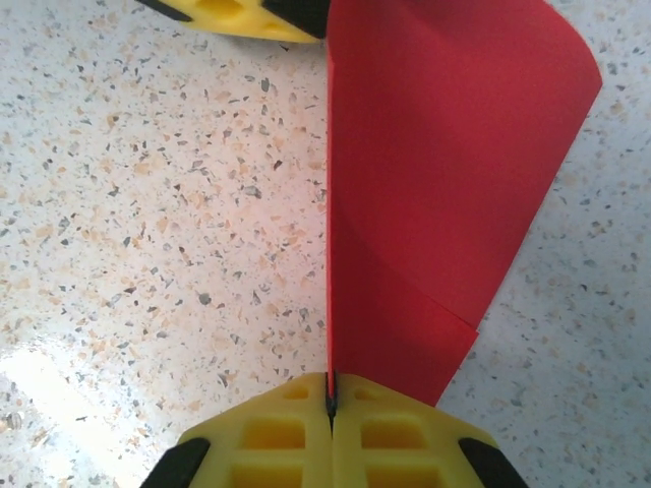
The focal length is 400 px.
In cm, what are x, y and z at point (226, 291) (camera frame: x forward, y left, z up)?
(12.2, 3.1, -1.3)

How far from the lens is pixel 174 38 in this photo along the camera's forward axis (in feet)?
0.46

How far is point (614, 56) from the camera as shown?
0.14m

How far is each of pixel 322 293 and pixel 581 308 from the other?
8.1 centimetres

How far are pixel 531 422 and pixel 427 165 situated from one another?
83 mm

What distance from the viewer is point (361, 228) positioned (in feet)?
0.40

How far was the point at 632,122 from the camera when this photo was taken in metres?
0.14

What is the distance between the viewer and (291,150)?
0.431 feet

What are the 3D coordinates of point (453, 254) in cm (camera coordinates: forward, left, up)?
(12.3, -3.9, -0.2)

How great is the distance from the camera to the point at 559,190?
0.13 m

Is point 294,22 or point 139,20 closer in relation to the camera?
point 294,22

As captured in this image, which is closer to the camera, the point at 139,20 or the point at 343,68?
the point at 343,68

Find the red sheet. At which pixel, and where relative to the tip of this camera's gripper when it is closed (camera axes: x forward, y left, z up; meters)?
[427,183], offset (0.032, -0.030, 0.055)

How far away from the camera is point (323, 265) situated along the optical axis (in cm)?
12.4

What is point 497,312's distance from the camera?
12.3 cm

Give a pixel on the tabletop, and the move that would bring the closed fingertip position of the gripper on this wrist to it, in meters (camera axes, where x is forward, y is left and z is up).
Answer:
[153,203], offset (0.033, 0.057, 0.049)

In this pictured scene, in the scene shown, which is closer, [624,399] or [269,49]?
[624,399]

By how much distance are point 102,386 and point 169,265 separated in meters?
0.04

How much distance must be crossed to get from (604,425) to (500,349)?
3.7cm
